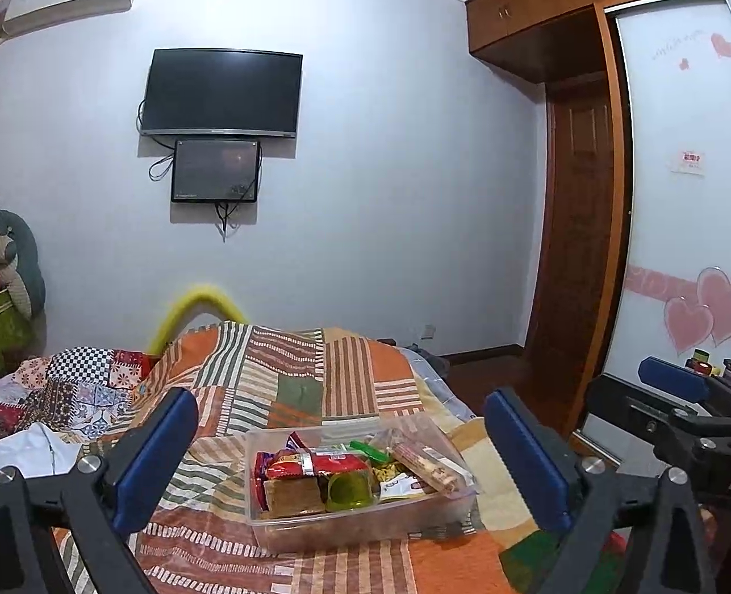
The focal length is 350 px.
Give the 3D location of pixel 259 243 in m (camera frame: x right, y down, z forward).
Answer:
(-0.489, -0.250, 1.551)

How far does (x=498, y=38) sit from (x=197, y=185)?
5.861 ft

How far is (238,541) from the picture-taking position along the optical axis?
0.304m

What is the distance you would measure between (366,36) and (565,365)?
7.397 ft

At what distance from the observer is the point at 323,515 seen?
289mm

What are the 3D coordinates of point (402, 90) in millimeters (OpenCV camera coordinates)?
(215, -1097, 1625)

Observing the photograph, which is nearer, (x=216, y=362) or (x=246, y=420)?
(x=246, y=420)

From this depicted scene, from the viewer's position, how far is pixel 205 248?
145.8 centimetres

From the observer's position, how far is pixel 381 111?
1.614 m

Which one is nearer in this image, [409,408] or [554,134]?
[409,408]

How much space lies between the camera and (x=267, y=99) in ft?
4.374

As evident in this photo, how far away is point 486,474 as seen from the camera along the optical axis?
422 millimetres

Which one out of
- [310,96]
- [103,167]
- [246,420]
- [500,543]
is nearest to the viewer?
[500,543]

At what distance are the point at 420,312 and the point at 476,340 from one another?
541 mm

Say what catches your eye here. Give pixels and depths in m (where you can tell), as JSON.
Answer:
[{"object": "green jelly cup", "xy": [349, 492], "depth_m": 0.314}, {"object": "patchwork quilt", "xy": [75, 401], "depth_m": 0.702}, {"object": "red packet", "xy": [317, 464], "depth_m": 0.291}, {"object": "long biscuit pack", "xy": [430, 464], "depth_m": 0.343}, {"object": "clear plastic box", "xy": [371, 529]}, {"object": "wardrobe", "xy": [694, 208]}]

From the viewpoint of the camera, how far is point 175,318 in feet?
4.750

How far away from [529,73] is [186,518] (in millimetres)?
2672

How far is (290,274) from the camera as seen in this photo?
64.87 inches
